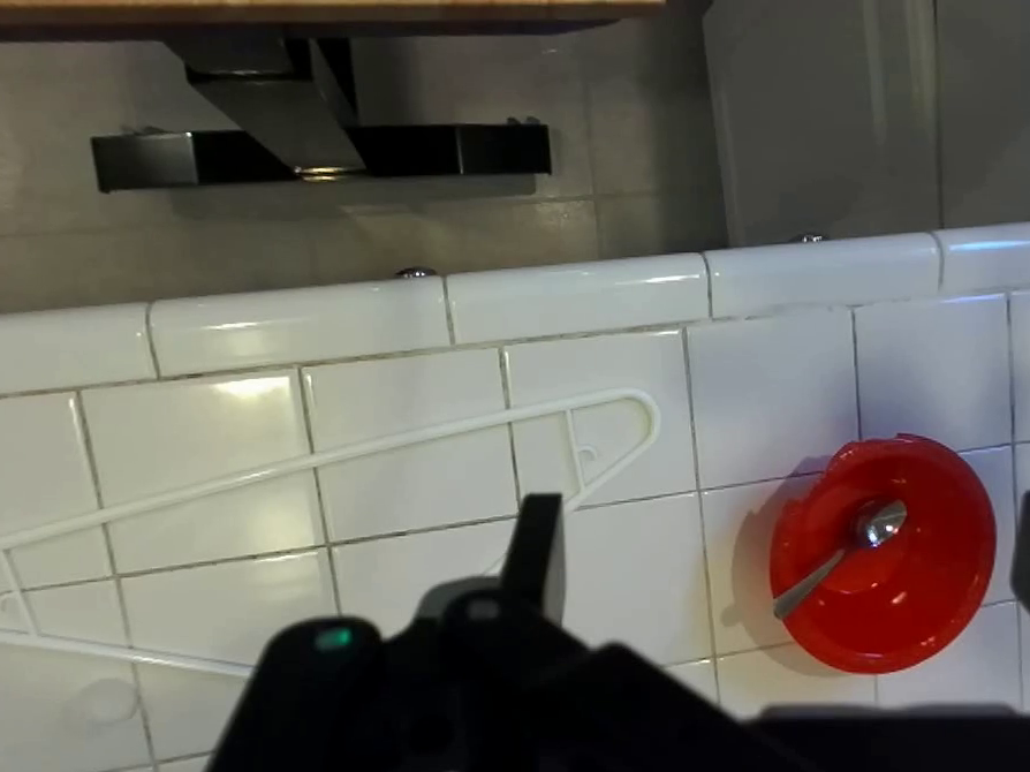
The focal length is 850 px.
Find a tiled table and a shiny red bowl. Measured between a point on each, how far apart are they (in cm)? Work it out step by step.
Tiled table: at (781, 391), depth ≈ 52.3 cm
Shiny red bowl: at (914, 611), depth ≈ 53.9 cm
Offset in the image plane ≈ 16.5 cm
Depth offset = 53.9 - 52.3 = 1.6 cm
Total distance = √(offset in the image plane² + depth offset²) = √(16.5² + 1.6²) = 16.6 cm
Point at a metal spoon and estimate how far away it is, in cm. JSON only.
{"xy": [880, 528], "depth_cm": 54.1}
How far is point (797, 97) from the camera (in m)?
0.966
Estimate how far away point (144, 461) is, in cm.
45.6
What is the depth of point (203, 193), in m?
1.197
